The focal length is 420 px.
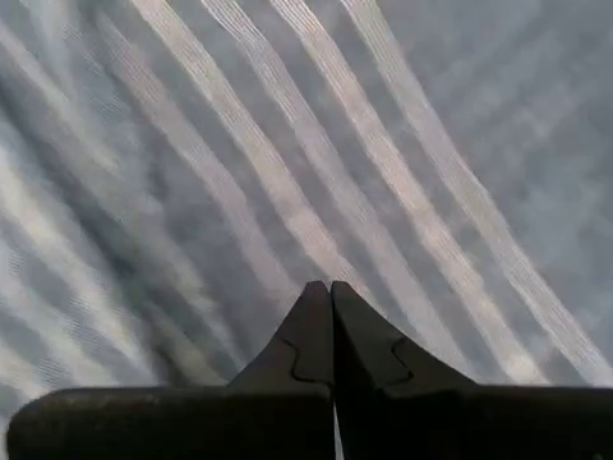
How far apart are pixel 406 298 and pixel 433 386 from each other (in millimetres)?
70

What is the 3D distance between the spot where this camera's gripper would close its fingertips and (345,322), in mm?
28

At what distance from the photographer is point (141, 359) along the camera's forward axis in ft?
0.398

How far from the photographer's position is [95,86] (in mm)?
119

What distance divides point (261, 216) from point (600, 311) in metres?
0.110

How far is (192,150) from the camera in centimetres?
12.2

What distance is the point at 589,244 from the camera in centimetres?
13.3

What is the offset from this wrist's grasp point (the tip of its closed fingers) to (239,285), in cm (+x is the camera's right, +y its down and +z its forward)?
(-2.5, -0.3, 1.3)

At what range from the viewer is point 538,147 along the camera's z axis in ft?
0.425

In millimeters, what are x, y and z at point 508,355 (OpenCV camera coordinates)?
(63, 39, 131)

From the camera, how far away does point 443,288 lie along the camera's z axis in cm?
12.7

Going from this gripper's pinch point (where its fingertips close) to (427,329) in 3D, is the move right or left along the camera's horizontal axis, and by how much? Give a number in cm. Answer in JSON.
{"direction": "right", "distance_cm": 3.2}

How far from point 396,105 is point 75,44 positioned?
0.098m

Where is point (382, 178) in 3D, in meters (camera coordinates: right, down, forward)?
(0.023, -0.016, 0.127)

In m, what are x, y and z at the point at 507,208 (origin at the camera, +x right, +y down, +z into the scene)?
(0.062, -0.006, 0.130)

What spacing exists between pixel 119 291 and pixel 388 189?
0.087m

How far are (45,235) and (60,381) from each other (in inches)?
1.72

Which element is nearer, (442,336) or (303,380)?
(303,380)

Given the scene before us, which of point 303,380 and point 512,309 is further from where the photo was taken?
point 512,309

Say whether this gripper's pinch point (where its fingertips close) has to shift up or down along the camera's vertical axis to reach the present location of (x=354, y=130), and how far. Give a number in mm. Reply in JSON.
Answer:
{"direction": "up", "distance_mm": 49}

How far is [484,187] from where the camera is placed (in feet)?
0.424

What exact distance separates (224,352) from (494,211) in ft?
0.305

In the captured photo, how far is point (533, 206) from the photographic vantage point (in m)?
0.129

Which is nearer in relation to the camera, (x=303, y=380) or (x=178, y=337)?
(x=303, y=380)

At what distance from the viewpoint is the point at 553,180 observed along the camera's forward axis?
130 millimetres
